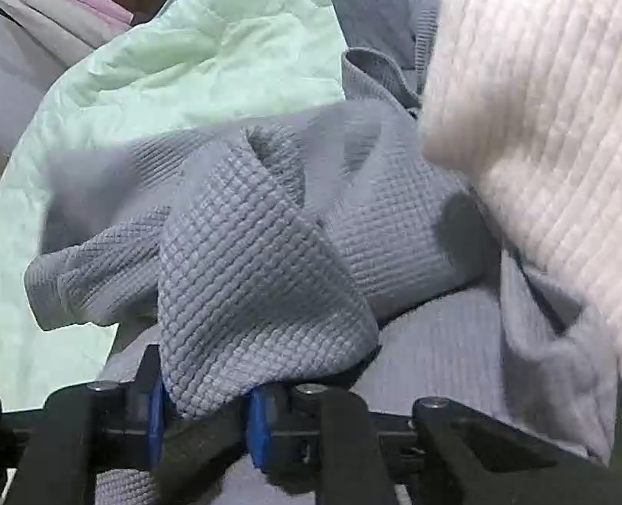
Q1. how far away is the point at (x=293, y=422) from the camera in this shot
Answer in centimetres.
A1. 9.8 cm.

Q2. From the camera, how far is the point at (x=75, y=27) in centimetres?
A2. 111.5 cm.

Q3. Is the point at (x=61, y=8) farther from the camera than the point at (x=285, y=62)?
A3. Yes.

